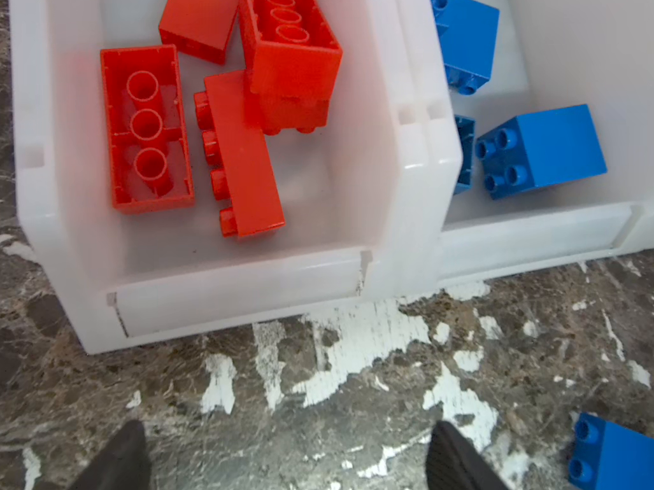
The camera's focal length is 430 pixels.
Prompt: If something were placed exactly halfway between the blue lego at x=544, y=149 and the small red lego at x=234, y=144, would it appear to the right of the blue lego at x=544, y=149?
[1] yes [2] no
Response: [2] no

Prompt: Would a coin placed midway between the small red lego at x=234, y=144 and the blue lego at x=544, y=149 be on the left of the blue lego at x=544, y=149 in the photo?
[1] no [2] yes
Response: [2] yes

